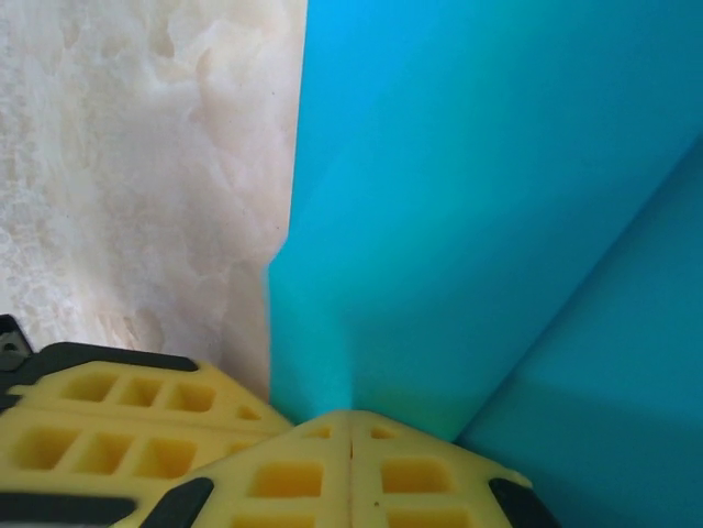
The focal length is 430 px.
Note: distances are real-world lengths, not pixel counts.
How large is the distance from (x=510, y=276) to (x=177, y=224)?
106 millimetres

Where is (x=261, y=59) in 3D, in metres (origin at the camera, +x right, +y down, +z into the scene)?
(-0.019, -0.044, 0.091)

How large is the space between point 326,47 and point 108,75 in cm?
10.7

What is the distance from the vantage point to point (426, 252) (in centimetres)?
6.9

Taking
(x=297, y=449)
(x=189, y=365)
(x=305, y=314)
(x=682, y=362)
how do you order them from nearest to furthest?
(x=682, y=362) → (x=297, y=449) → (x=305, y=314) → (x=189, y=365)

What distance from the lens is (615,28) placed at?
0.046 meters

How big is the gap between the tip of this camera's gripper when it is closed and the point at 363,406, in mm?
9

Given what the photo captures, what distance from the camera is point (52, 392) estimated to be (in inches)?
3.74

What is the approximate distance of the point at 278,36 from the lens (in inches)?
3.40

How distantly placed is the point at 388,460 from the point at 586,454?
29mm

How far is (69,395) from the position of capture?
97 millimetres

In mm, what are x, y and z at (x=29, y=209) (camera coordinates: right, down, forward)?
(-196, -36, 260)

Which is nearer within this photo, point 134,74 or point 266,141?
point 266,141

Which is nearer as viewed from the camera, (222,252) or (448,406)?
(448,406)

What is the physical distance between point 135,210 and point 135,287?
3.3cm

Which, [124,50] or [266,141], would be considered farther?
[124,50]

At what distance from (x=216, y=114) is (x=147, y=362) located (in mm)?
65

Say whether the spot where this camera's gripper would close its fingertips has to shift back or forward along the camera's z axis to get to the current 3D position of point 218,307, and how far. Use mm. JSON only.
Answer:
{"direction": "forward", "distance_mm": 33}

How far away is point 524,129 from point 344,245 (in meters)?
0.037

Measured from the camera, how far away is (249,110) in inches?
3.83

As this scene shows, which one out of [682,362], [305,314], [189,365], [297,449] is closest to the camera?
[682,362]

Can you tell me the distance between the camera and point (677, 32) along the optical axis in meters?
0.043

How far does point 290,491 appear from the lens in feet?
0.236

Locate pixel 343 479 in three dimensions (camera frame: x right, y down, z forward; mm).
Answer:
(-1, 31, 63)

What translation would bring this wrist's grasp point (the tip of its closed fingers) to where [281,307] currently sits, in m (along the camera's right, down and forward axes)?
(-0.017, -0.026, 0.006)

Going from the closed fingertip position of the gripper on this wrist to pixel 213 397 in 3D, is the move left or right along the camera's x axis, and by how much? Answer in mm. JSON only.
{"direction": "left", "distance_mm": 34}

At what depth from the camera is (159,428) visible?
91 millimetres
